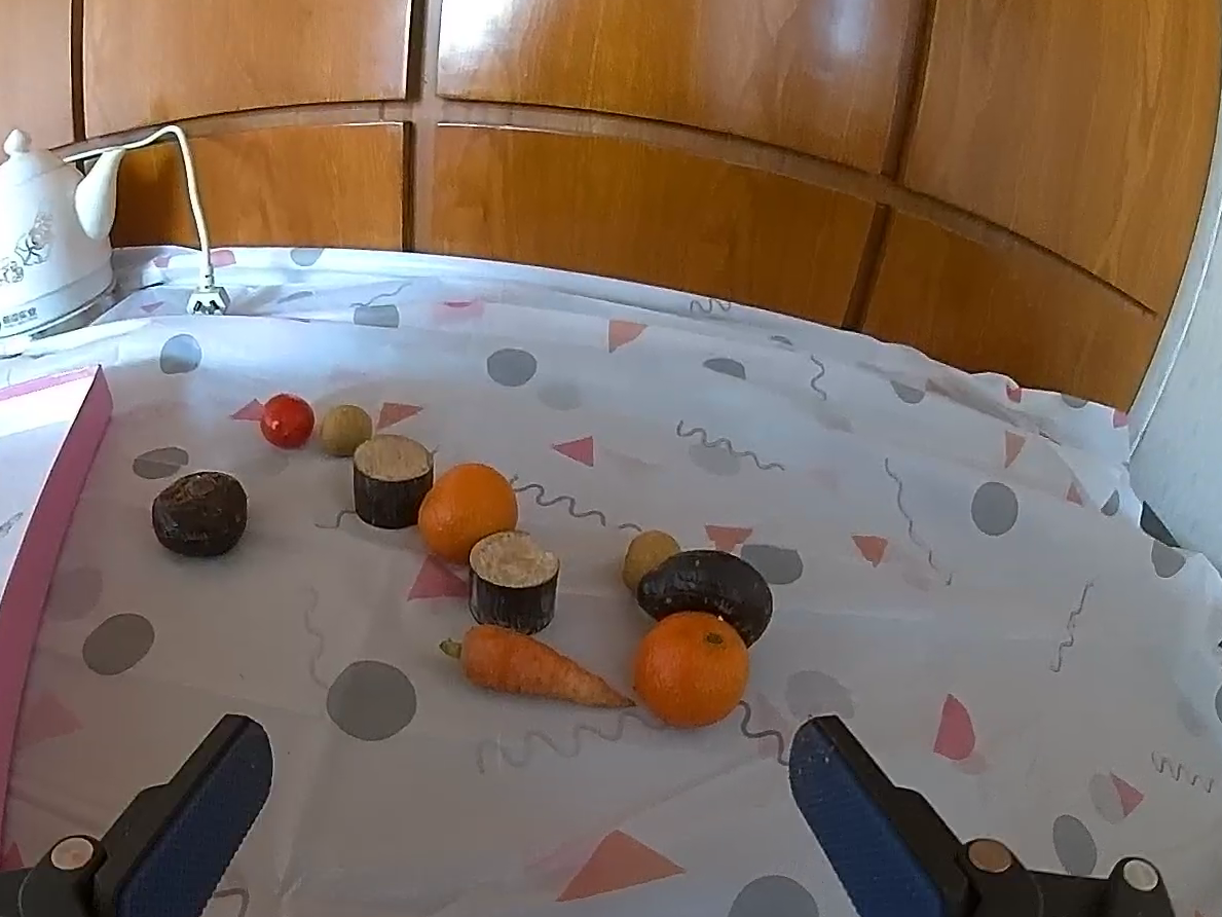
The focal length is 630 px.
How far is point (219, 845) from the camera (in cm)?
8.3
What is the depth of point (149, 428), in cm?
30.6
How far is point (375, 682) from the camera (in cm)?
20.5
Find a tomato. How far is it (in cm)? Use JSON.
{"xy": [288, 419], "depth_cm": 29.6}
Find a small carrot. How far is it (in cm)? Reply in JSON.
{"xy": [500, 660], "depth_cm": 20.2}
